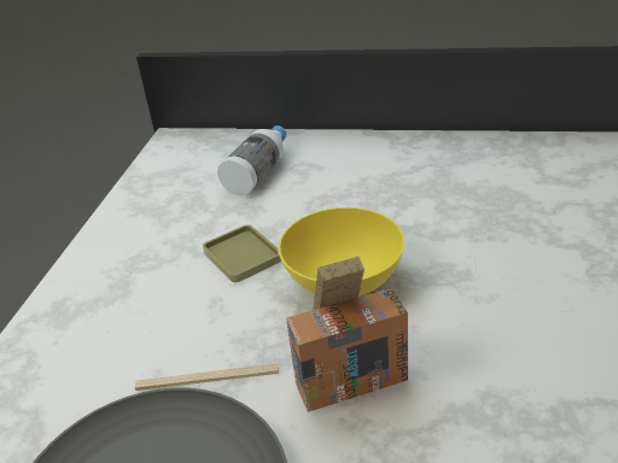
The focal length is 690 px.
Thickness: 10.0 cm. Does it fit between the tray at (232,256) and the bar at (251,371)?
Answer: yes
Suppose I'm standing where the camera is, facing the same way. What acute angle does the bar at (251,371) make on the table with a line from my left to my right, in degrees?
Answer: 5 degrees
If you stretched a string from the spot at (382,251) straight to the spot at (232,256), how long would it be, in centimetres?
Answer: 22.0 cm
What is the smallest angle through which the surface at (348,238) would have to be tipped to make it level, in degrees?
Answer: 52 degrees
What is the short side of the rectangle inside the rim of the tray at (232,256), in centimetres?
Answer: 7.6 cm
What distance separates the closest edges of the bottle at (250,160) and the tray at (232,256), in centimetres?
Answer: 9.5 cm
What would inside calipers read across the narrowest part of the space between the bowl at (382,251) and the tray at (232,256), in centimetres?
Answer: 3.5 cm
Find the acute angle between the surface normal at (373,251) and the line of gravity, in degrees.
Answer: 45 degrees
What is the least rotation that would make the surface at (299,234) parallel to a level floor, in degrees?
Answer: 69 degrees
